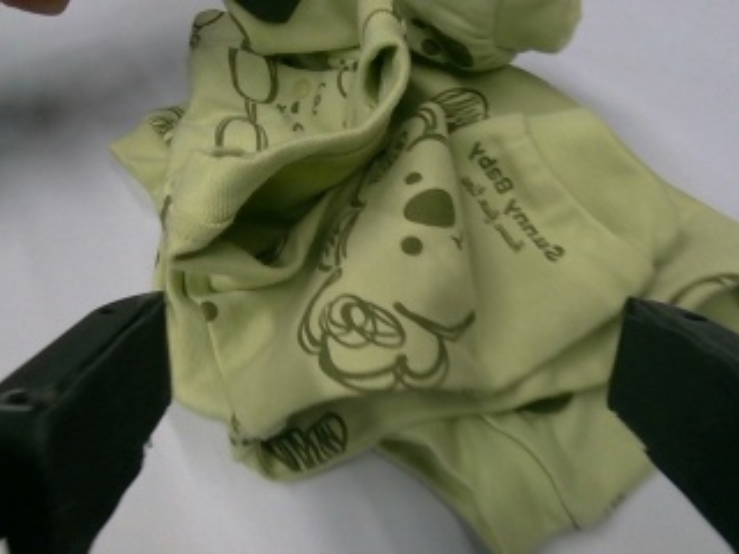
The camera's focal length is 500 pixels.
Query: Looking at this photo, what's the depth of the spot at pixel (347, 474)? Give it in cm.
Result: 15.2 cm
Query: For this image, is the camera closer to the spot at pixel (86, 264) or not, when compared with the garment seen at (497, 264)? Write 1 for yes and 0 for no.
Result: 0
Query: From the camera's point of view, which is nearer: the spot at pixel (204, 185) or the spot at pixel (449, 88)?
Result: the spot at pixel (204, 185)
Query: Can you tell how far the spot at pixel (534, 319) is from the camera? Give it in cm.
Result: 15.3 cm
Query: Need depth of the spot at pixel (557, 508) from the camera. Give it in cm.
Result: 13.4 cm
